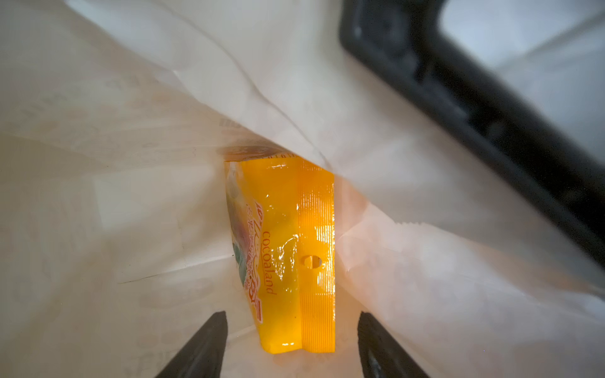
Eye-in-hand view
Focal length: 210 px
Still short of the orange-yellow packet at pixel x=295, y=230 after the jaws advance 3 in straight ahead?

no

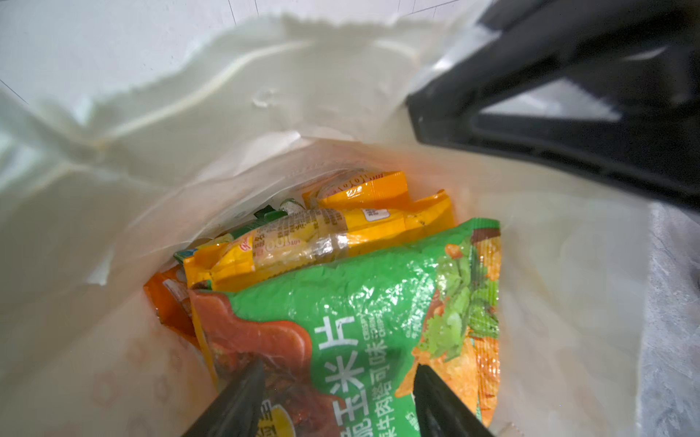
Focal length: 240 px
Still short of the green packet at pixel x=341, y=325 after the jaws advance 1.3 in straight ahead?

no

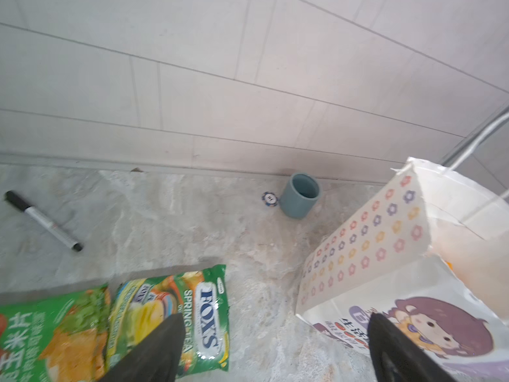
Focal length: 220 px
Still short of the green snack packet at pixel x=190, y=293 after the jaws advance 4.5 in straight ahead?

yes

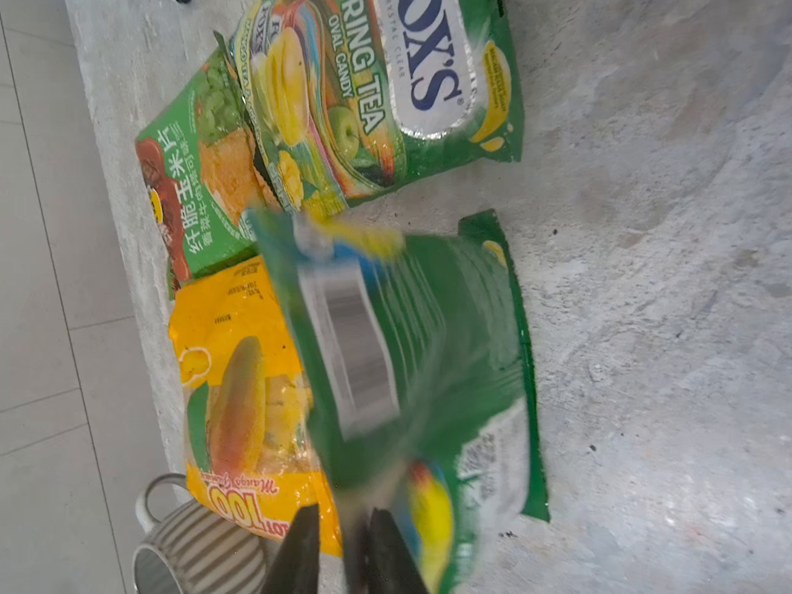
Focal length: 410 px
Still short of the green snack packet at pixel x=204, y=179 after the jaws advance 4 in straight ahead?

yes

